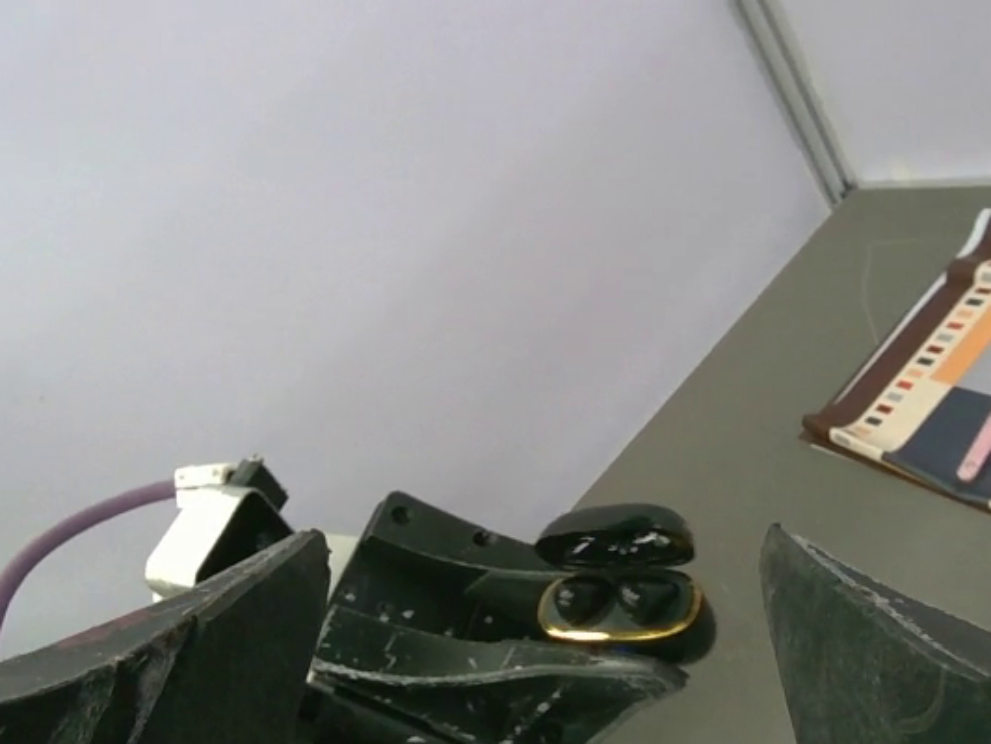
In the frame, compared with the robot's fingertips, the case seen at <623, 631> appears lower.
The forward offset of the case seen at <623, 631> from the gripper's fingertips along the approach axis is 0.017 m.
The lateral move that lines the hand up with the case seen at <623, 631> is 0.022 m to the right.
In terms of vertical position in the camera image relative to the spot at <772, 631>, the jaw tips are further up.
